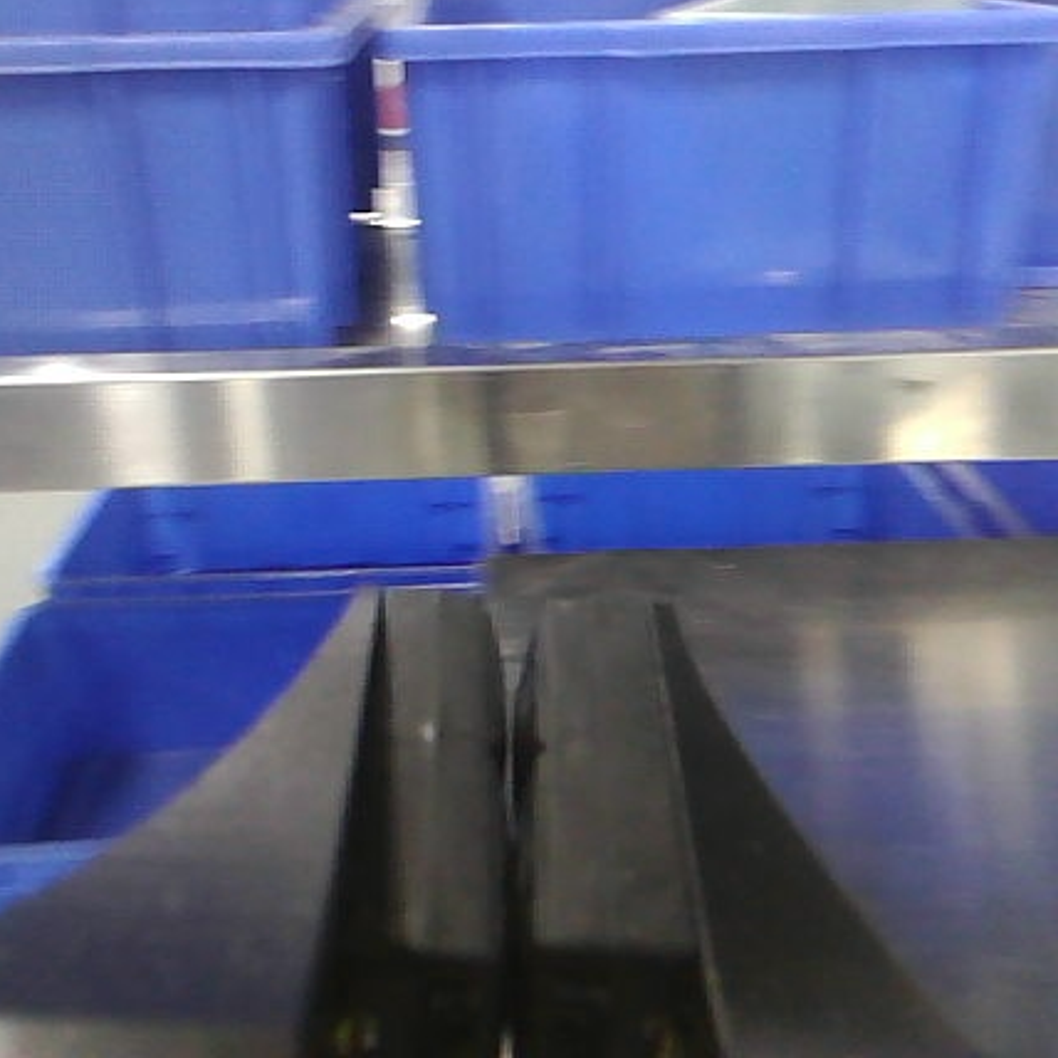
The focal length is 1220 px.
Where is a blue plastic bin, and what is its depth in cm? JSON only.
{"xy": [641, 179], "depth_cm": 63.4}
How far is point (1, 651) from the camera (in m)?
1.009
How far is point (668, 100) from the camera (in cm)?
61.9
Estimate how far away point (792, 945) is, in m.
0.071
